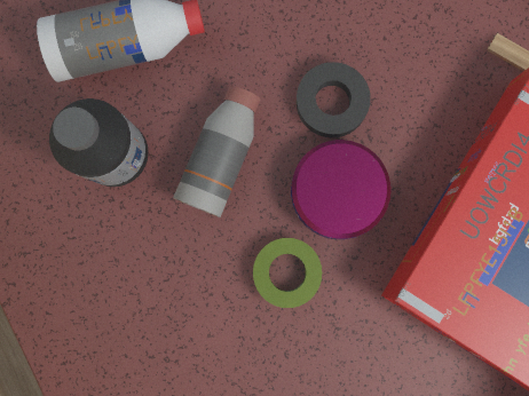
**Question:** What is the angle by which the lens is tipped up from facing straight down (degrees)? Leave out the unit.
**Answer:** 5

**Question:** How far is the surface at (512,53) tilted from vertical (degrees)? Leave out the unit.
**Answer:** 89

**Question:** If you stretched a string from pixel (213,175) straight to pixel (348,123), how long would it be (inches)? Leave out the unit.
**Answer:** 5.1

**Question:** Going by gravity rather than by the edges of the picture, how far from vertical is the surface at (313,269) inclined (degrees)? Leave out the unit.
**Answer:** 90

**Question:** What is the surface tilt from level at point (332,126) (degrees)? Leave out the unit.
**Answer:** 0

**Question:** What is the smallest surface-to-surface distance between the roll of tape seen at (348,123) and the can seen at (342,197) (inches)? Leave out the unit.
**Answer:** 0.3

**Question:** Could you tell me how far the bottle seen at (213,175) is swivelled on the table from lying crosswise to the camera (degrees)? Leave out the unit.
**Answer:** 68

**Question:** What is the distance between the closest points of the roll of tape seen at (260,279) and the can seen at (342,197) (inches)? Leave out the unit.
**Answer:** 0.5

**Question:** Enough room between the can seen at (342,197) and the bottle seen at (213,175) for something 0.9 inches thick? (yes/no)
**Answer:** yes

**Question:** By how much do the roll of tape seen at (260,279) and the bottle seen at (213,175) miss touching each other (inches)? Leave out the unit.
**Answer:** 1.8

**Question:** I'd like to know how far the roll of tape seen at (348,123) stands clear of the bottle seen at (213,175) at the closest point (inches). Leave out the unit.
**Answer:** 1.3

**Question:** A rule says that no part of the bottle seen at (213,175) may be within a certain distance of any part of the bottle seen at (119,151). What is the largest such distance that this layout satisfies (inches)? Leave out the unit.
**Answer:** 1.5

